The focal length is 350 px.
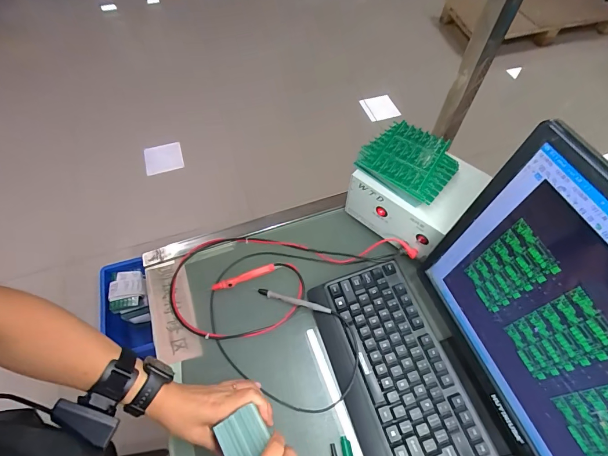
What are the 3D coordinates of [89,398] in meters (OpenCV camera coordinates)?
(-0.243, 0.193, 0.392)

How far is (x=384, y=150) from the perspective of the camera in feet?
1.870

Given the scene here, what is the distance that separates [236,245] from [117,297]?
729mm

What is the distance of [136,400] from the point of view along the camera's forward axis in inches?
16.08

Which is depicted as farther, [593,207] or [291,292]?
[291,292]

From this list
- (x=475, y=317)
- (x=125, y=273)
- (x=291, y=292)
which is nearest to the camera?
(x=475, y=317)

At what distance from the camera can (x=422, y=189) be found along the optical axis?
52.3 centimetres

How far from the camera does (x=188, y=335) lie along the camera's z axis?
0.568 m

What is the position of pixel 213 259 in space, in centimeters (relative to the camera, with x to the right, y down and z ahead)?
(-16.9, 5.8, 64.7)

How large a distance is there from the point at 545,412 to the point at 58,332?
533mm

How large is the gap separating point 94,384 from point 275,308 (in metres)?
0.270

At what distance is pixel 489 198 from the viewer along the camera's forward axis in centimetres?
39.5

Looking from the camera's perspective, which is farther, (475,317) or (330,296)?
(330,296)

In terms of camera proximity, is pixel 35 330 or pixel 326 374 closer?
pixel 35 330

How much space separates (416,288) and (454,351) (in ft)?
0.527

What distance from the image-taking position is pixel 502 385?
436 millimetres

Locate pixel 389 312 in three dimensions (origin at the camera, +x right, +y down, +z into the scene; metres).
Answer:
(0.134, 0.132, 0.543)

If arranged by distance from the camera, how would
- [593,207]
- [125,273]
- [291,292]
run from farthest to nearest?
[125,273]
[291,292]
[593,207]

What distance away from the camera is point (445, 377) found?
1.603ft

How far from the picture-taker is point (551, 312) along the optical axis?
0.354m

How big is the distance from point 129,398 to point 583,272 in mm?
776

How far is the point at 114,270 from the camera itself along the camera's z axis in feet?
3.995

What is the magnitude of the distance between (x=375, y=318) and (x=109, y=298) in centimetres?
98.6
